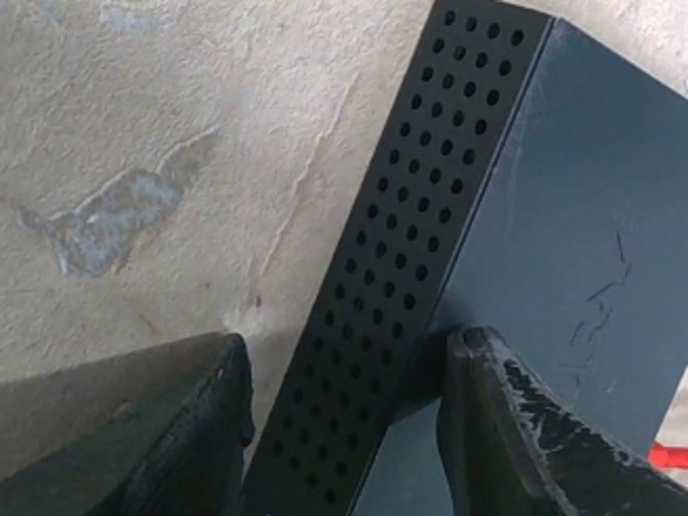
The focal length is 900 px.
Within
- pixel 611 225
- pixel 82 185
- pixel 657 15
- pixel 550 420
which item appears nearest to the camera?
pixel 550 420

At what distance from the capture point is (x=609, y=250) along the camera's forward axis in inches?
6.68

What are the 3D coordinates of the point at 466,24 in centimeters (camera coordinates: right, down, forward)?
(2.0, -3.8, 14.4)

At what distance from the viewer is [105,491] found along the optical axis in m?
0.08

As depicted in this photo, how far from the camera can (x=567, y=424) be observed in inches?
4.00

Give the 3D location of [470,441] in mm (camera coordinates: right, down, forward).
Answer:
(16, 23, 115)

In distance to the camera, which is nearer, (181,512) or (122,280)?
(181,512)

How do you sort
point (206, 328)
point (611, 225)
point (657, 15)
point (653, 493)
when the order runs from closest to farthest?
point (653, 493)
point (206, 328)
point (611, 225)
point (657, 15)

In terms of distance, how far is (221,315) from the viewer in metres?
0.15

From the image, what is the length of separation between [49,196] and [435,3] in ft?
0.23

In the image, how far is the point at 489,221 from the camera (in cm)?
14.4

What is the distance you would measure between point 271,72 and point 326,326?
4.5 cm

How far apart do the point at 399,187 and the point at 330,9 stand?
3.1 cm

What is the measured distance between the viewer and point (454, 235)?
0.14 m

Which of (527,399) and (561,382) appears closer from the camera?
(527,399)

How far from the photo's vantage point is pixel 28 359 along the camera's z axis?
0.420 ft

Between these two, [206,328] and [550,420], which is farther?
[206,328]

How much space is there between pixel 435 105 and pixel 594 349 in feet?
0.21

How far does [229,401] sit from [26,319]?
0.03 m

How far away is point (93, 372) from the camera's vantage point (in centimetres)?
13.6

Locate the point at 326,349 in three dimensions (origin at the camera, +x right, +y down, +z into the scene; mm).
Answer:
(-3, 15, 154)

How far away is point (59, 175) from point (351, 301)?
0.05 meters

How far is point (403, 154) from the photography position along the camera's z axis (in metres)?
0.15
